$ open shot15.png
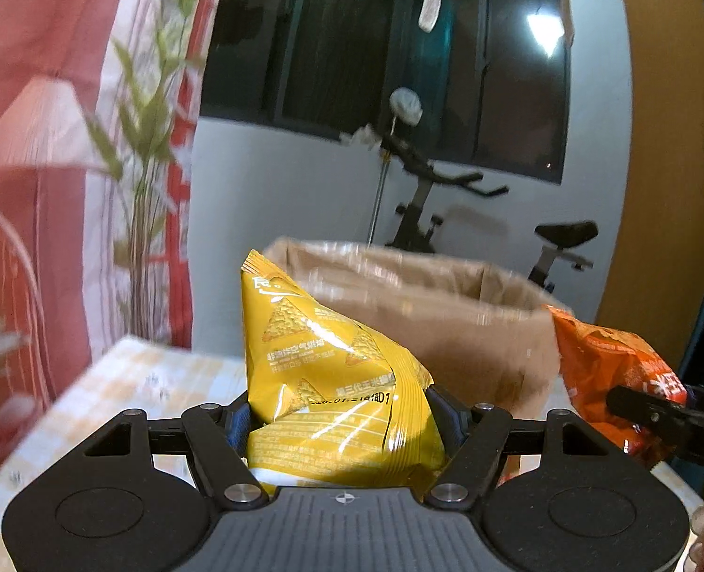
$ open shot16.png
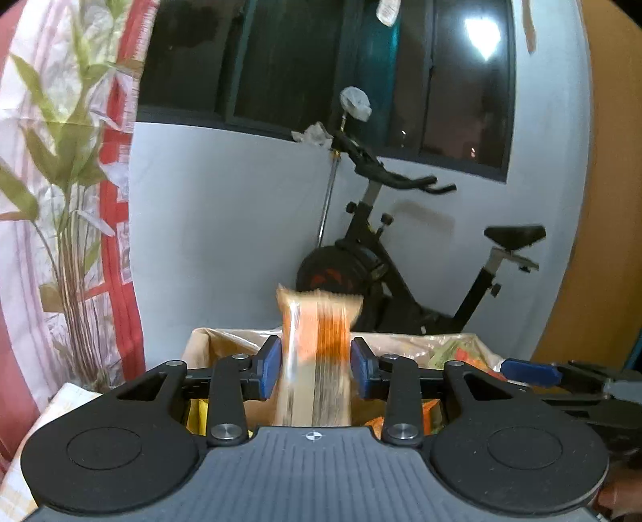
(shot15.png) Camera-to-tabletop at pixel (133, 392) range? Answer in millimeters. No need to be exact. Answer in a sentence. From where the picture was taken, the tabletop at pixel (133, 392) is about 402 mm away.
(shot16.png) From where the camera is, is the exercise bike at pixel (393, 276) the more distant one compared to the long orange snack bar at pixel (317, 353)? yep
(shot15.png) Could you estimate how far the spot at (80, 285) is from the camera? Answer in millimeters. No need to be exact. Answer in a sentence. The spot at (80, 285) appears at a camera distance of 430 mm.
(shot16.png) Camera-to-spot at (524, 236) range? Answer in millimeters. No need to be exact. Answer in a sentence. From the lens, the spot at (524, 236) is about 800 mm away.
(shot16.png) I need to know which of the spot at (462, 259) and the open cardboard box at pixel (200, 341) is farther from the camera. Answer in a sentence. Between the spot at (462, 259) and the open cardboard box at pixel (200, 341), the one lying at greater depth is the spot at (462, 259).
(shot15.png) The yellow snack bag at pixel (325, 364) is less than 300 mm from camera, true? yep
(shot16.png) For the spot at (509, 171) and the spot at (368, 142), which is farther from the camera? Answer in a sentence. From the camera's viewpoint, the farther of the spot at (509, 171) and the spot at (368, 142) is the spot at (368, 142).
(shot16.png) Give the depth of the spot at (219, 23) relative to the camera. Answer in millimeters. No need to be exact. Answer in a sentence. Measured from the camera, the spot at (219, 23) is 915 mm away.
